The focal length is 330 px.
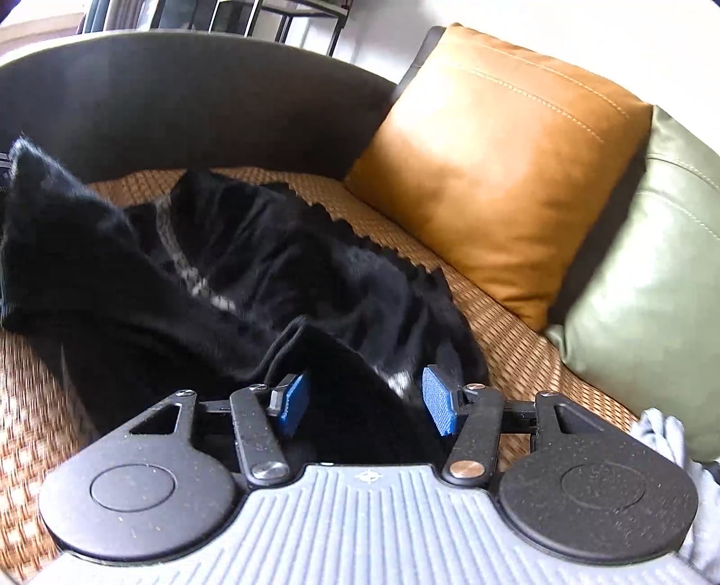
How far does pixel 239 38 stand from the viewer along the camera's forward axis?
1.321 ft

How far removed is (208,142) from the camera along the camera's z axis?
0.45 meters

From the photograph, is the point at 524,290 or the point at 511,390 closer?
the point at 511,390

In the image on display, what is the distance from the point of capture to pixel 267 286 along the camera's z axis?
0.735ft

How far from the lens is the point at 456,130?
16.24 inches

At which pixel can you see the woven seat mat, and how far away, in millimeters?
(518, 333), 367 millimeters

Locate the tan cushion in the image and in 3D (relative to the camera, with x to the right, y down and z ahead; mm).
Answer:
[500, 171], at (164, -163, 378)

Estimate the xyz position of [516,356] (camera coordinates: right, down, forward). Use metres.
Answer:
(0.151, 0.057, 0.320)

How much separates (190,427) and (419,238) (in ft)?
1.45

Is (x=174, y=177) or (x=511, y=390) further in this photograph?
(x=174, y=177)

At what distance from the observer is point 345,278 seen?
25.5 cm

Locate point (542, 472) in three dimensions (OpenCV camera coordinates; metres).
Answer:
(0.034, 0.034, 0.054)

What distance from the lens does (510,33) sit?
49.3cm

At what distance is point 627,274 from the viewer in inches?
12.43

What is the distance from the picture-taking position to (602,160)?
1.043 feet

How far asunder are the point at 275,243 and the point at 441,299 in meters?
0.16

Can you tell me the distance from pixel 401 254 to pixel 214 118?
366 millimetres

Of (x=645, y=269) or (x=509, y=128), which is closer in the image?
(x=645, y=269)

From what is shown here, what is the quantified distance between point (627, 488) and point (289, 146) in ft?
2.10
